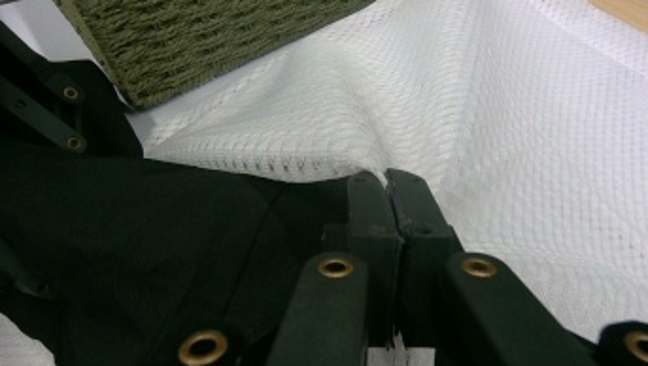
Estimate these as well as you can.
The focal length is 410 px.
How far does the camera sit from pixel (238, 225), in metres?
0.157 metres.
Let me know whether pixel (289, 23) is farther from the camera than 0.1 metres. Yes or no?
Yes.
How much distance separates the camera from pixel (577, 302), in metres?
0.199 metres.
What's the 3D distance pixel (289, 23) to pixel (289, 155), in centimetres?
18.0 centimetres.
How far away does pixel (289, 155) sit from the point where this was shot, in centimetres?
17.3 centimetres.
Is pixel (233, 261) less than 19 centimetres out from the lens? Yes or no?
Yes.
